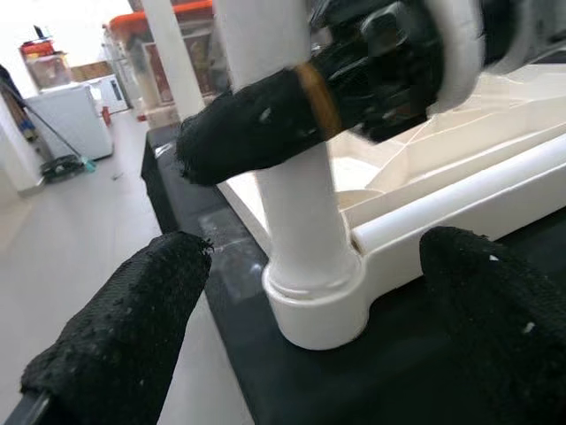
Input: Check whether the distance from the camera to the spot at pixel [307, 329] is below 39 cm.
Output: yes
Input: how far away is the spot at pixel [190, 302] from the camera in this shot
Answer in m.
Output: 0.089 m
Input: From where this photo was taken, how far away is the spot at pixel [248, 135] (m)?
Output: 0.110 m
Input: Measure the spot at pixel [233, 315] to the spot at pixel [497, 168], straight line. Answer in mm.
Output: 183 mm
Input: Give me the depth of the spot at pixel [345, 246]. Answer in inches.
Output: 6.9 in
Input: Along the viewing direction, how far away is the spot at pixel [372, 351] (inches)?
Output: 6.8 in
